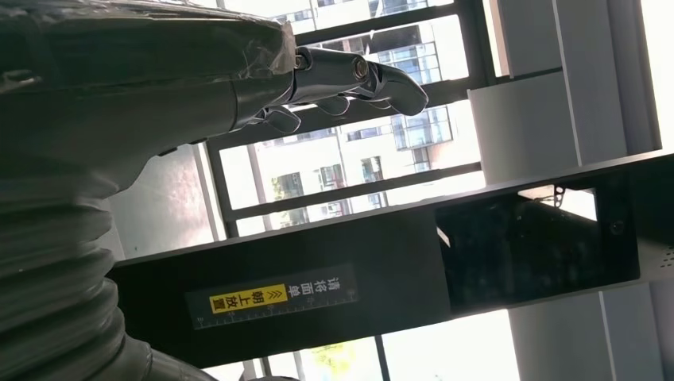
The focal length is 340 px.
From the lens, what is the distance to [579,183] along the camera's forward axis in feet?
1.13

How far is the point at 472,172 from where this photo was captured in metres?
1.96

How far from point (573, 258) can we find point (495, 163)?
64.90 inches

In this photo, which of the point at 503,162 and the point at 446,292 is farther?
the point at 503,162

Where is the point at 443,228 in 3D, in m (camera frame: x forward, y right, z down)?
(0.352, 0.108, 0.035)

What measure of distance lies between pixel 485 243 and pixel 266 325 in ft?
0.81

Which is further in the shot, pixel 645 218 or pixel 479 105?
pixel 479 105

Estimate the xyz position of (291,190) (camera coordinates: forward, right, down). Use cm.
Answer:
(207.9, -28.9, -2.0)

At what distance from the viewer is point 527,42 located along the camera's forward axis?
71.18 inches

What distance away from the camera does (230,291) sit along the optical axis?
0.36m

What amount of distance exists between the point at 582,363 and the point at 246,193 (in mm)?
2130

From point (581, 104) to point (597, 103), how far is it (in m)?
0.08

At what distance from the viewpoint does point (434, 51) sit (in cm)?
197.1

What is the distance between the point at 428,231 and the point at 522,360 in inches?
78.29

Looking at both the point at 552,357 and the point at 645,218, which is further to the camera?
the point at 552,357

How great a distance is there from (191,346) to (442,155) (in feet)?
6.11

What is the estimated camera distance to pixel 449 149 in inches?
79.29

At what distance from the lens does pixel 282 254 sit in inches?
14.07

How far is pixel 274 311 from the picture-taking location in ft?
1.19

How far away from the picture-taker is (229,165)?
2.08 metres

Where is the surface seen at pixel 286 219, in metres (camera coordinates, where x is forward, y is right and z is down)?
(2.074, -0.317, 0.153)
